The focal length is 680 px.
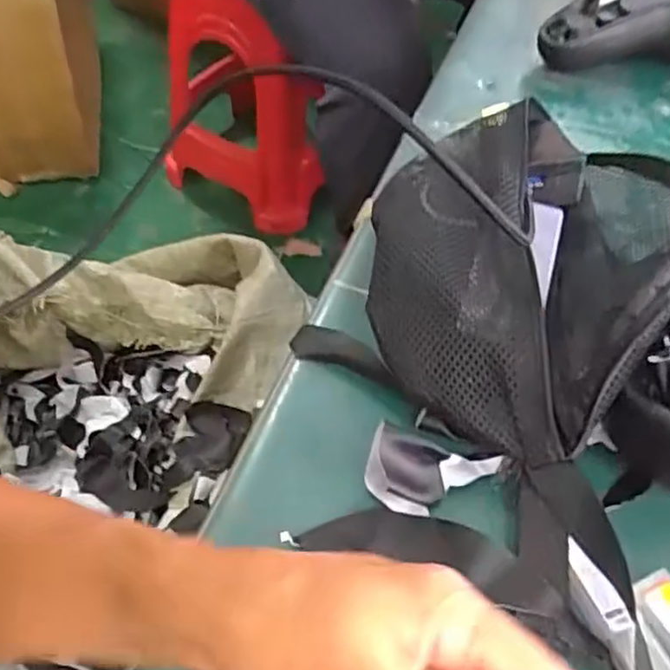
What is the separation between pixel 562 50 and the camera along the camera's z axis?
2.151 ft

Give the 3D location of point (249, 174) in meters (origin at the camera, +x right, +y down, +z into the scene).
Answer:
(-0.211, -0.361, 1.620)

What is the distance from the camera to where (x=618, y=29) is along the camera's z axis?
2.155ft

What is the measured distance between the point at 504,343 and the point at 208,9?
48.01 inches

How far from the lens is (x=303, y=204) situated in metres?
1.636

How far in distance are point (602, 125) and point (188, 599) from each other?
579 millimetres

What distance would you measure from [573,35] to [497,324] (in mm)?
394

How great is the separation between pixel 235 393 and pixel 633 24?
0.518 meters

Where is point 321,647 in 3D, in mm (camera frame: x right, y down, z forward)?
(-5, 86, 177)

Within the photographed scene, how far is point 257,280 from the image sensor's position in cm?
78.2

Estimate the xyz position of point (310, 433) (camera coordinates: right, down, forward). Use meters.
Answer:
(-0.018, 0.066, 0.426)

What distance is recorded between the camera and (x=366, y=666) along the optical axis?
0.177m

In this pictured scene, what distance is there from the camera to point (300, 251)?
1.643 meters

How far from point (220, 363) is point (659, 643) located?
53.4cm

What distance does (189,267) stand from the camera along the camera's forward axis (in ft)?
2.944

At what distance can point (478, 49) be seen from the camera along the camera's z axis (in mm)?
676

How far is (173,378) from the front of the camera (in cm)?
83.9
